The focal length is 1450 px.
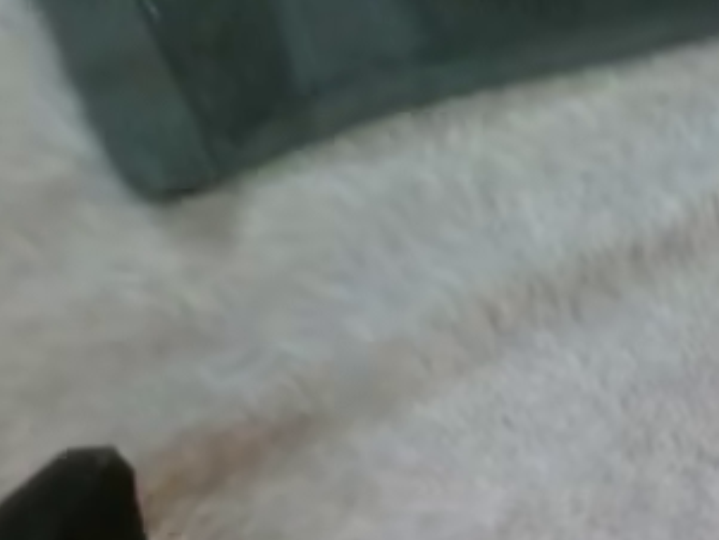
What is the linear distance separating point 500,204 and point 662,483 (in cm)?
7.0

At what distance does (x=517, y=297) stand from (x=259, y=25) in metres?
0.080

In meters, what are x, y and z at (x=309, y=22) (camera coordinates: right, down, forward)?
(-0.011, -0.053, 0.313)

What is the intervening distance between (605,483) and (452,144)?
80 mm

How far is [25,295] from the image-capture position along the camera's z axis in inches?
11.74

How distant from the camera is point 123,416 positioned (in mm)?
298

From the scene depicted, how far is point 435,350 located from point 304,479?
0.124 feet

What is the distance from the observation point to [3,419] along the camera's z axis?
29.4 centimetres

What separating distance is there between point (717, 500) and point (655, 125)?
8.4 centimetres

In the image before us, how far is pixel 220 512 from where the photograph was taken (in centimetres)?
29.9

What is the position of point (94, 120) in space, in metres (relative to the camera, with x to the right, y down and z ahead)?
(-0.054, -0.031, 0.304)

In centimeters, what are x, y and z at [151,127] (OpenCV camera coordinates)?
(-4.3, -2.9, 30.5)

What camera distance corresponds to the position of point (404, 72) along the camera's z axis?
1.034 feet

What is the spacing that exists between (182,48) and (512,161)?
0.244ft

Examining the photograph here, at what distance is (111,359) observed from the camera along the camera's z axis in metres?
0.299

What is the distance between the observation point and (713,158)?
32.5 cm

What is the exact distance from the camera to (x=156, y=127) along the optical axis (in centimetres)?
30.6

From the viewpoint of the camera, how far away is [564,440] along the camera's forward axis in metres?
0.312
